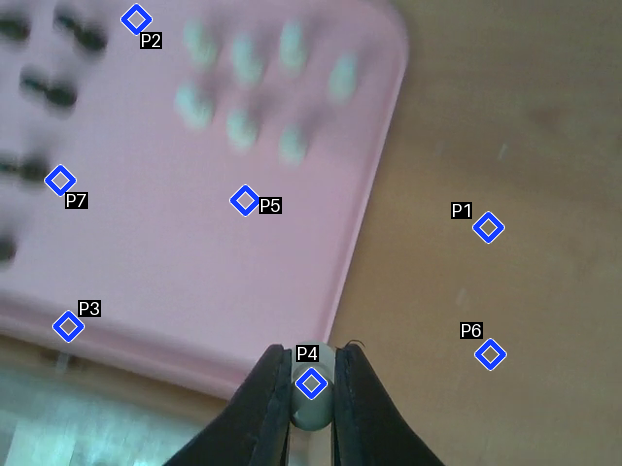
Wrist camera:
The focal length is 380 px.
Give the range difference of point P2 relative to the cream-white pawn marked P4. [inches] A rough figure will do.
5 inches
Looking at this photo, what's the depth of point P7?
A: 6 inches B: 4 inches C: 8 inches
C
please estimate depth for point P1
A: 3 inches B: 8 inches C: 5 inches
B
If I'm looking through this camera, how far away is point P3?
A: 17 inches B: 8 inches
B
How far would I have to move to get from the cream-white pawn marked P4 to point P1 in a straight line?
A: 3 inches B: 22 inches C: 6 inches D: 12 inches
C
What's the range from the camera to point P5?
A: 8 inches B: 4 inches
A
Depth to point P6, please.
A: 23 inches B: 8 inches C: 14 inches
B
